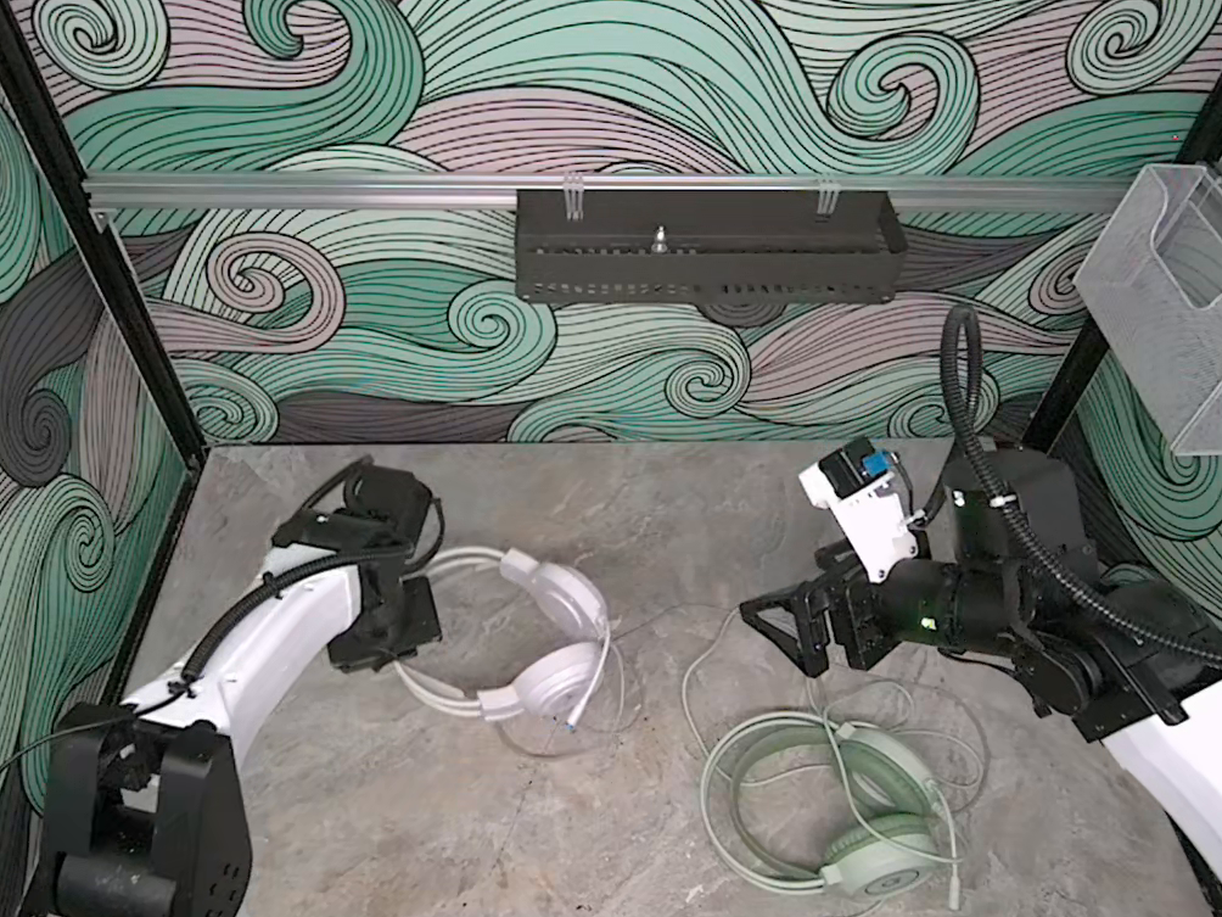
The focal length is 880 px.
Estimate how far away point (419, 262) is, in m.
1.09
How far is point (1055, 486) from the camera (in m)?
0.49
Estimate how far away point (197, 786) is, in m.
0.45
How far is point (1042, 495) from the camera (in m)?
0.49
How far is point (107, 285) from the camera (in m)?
1.06
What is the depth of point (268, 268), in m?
1.08
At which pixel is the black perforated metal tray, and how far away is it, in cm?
(651, 246), 93.0 cm
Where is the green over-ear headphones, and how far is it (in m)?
(886, 851), 0.778 m
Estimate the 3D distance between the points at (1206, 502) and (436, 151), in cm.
92.2
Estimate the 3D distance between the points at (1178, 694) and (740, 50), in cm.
72.6
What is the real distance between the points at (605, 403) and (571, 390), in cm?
5.3
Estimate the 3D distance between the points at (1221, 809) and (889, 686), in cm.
57.7
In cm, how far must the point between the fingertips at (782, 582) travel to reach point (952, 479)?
19.6
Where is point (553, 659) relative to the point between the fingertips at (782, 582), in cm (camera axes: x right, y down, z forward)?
-18.3, 8.1, 13.3
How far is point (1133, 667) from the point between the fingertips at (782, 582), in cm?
27.5
